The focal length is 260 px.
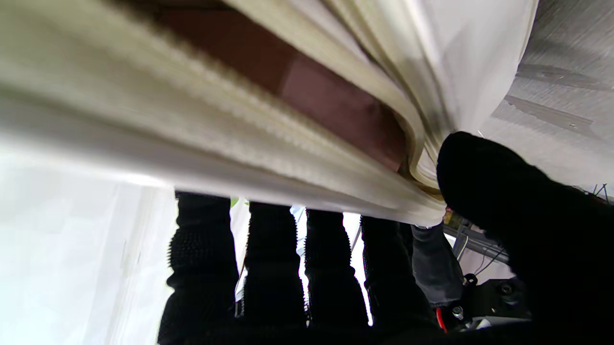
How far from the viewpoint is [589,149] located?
8.51 inches

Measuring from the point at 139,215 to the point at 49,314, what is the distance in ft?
0.676

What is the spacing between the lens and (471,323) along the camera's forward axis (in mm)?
236

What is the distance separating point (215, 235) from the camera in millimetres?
91

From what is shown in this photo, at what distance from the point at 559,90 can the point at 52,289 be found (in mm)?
683

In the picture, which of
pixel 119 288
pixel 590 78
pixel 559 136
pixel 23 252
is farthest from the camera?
pixel 119 288

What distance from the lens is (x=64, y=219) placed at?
1.376ft

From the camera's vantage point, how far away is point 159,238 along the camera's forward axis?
0.639 m

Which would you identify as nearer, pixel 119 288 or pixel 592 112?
pixel 592 112

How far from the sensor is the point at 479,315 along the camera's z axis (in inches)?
9.13

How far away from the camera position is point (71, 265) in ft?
1.457

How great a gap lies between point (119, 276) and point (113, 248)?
0.074 metres

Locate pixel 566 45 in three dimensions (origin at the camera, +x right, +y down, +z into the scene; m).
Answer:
(0.123, -0.060, 0.124)

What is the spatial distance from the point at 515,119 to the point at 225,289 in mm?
251

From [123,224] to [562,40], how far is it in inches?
26.40

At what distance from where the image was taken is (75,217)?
434mm

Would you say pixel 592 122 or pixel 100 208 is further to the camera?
pixel 100 208

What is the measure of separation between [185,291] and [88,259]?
55.4 centimetres

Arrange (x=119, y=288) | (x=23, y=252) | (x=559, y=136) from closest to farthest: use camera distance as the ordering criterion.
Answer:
(x=559, y=136)
(x=23, y=252)
(x=119, y=288)

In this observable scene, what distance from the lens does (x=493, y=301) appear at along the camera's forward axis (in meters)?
0.232

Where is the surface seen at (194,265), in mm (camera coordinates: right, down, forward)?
(-39, 31, 86)

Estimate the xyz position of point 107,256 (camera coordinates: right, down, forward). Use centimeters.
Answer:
(-40.3, 16.9, 50.8)

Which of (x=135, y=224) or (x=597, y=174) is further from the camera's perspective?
(x=135, y=224)
